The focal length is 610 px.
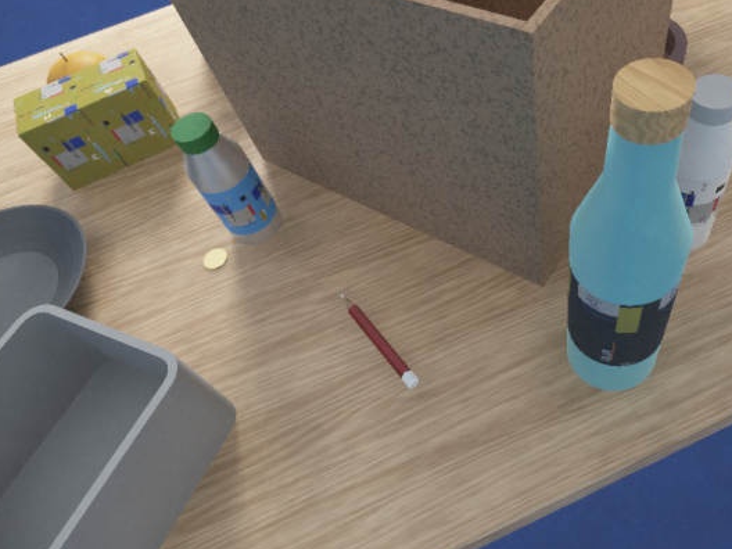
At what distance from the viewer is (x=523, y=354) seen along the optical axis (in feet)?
1.364

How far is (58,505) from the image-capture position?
0.448 m

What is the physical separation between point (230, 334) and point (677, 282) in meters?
0.334

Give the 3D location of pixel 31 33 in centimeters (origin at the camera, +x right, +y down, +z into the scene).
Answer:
(-113.7, -82.9, 227.6)

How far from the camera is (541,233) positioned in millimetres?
386

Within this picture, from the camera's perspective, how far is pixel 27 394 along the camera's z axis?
459mm

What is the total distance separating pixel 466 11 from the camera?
283mm

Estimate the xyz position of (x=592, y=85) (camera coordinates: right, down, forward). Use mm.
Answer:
(137, -115, 350)

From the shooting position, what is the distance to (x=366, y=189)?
19.72 inches

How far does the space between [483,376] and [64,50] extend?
0.668 meters

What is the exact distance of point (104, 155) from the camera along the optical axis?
2.029 feet

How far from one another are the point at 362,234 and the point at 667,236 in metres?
0.290

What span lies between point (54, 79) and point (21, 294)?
0.713 ft

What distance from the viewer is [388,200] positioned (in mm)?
491
